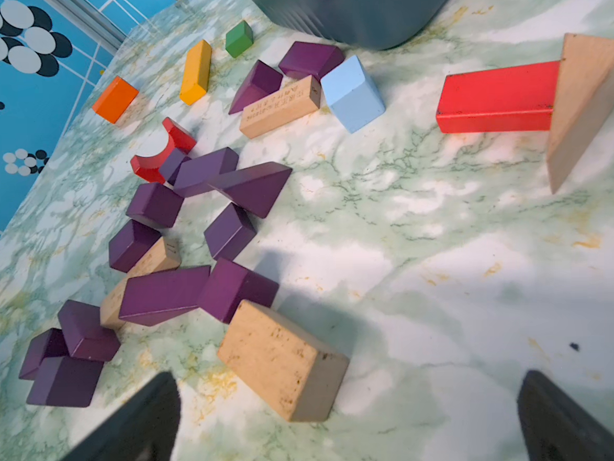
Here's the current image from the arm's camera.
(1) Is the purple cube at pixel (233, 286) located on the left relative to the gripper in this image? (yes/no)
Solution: yes
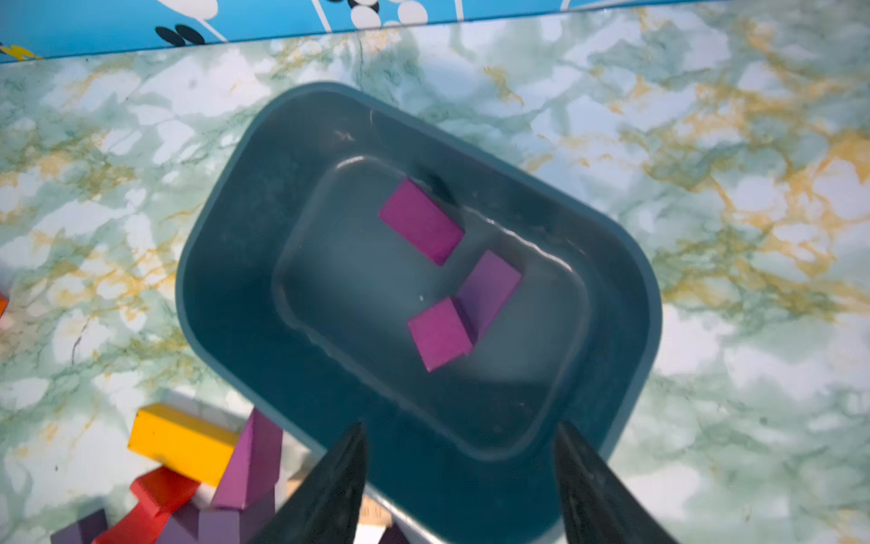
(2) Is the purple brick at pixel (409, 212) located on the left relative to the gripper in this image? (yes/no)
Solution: yes
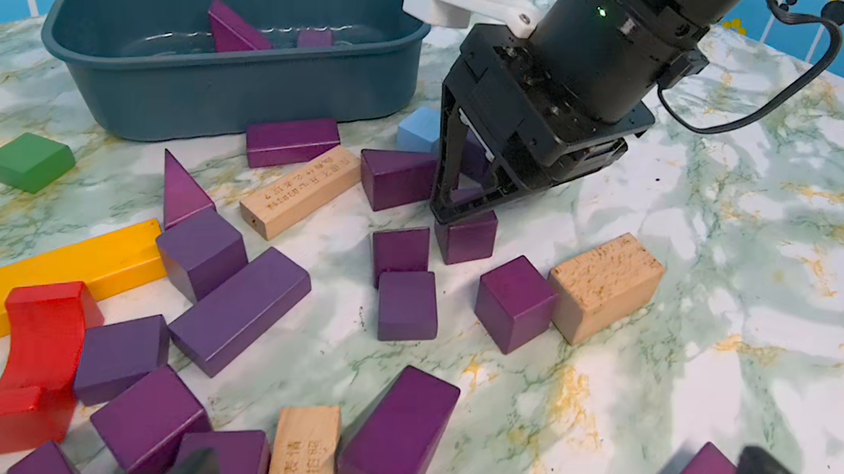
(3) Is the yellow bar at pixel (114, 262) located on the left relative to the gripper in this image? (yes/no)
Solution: yes
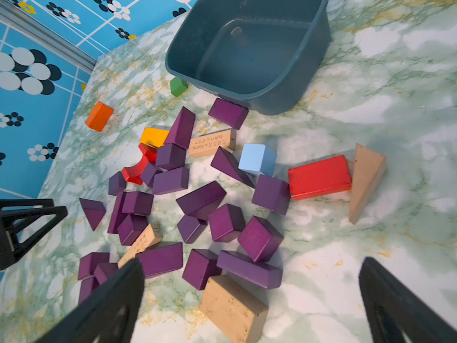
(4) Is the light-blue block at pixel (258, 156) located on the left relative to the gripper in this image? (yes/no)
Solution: no
